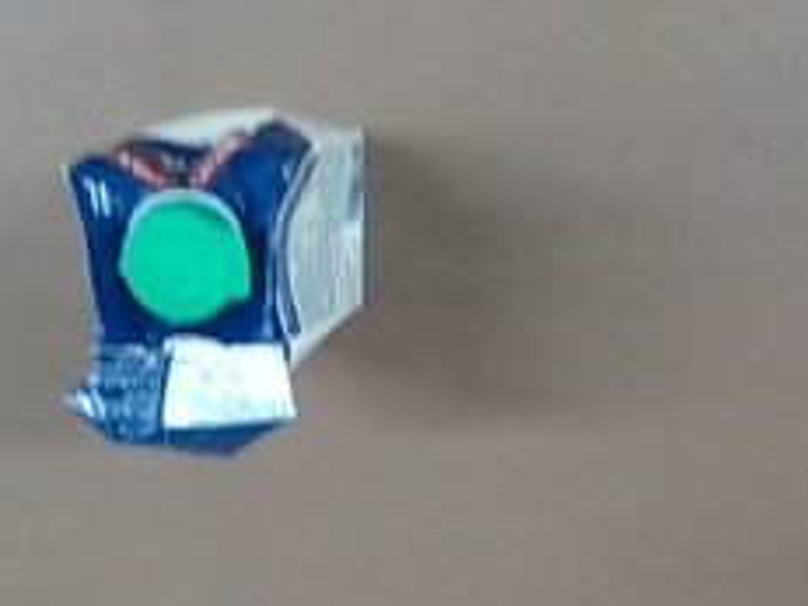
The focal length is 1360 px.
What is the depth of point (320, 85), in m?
0.530
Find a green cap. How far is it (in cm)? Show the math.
Position in the image: (183, 267)
Opposite edges: (185, 190), (185, 324)
Apparent span = 324 − 190 = 134 px
Real span ≈ 3.5 cm
Distance from the camera = focal length × real span ÷ apparent span = 1360 × 3.5 ÷ 134 = 35.5 cm
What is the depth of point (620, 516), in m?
0.579
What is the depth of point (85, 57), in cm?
52.8
